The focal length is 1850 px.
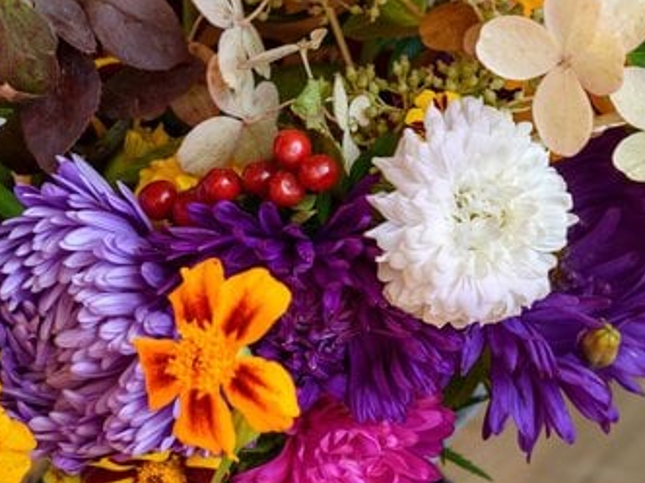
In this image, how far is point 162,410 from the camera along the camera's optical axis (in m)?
0.53

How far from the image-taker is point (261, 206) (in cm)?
54

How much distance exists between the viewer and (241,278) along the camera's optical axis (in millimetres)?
519

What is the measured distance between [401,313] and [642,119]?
0.29ft

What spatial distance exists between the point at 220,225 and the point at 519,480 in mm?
495

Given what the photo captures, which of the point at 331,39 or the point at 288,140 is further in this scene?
the point at 331,39

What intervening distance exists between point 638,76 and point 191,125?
15 cm

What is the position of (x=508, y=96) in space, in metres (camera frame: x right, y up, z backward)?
(0.06, 0.05, -0.60)

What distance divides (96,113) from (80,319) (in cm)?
9

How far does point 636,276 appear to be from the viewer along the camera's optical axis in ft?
1.91

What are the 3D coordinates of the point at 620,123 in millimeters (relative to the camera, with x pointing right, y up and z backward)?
(87, 35, -539)

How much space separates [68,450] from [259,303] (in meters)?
0.08

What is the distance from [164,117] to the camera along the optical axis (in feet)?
2.10

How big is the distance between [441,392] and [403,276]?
94mm

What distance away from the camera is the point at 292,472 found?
0.57 m

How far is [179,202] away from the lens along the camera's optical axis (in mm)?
555

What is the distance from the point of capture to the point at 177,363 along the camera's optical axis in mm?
517

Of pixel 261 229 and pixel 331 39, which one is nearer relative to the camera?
pixel 261 229

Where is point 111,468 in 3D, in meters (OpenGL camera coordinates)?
(-0.06, -0.07, -0.57)

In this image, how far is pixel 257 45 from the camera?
22.0 inches
